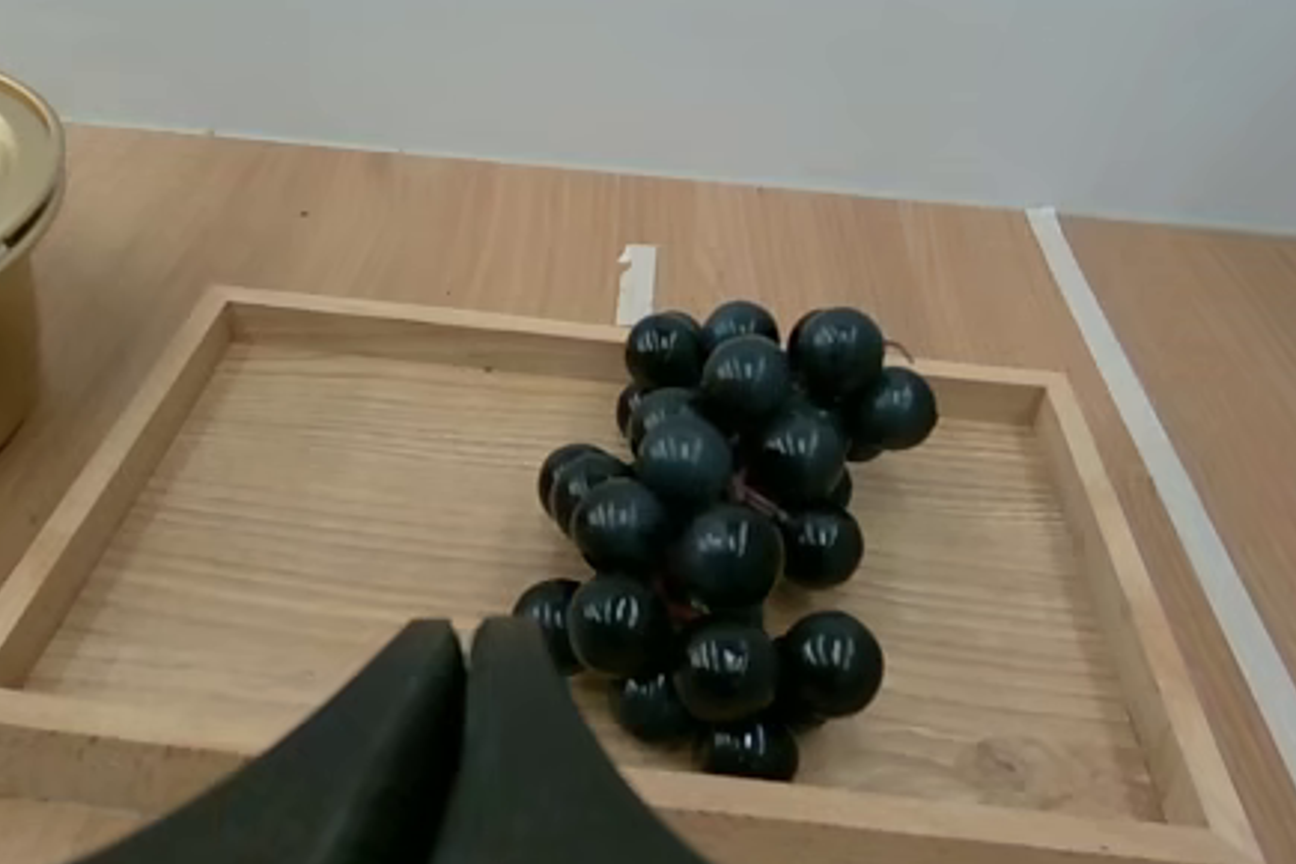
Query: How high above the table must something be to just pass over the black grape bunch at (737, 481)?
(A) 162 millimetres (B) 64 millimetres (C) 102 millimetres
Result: B
